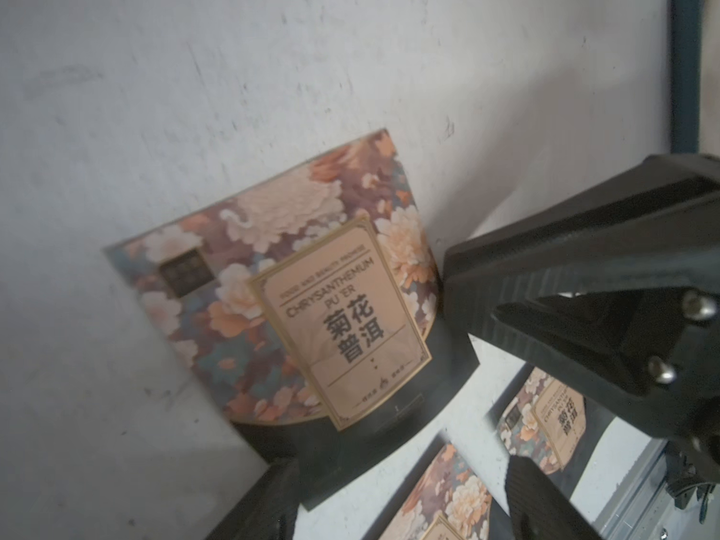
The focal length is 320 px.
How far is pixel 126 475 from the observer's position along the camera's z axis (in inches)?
3.18

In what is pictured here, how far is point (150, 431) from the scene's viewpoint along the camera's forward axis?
0.08 meters

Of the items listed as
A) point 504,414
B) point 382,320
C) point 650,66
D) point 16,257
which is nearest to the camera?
point 16,257

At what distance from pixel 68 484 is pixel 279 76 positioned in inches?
4.08

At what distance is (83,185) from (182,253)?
2.2 cm

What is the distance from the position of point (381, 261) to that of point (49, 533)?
101 millimetres

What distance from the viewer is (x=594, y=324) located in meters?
0.10

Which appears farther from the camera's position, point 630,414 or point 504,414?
point 504,414

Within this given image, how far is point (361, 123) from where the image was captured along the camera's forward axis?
0.324ft

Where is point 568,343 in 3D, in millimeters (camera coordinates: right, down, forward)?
(65, 21, 95)

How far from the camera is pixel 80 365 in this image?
0.07 meters

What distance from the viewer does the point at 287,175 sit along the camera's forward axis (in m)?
0.09

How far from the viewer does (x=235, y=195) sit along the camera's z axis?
0.280 feet

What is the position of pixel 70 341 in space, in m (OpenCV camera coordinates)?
(-0.062, 0.015, 0.074)

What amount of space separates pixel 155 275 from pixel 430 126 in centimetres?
9.2

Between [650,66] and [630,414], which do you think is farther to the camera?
[650,66]

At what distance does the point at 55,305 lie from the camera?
7.2 cm

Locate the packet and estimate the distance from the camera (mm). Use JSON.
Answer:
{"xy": [313, 314], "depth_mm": 98}
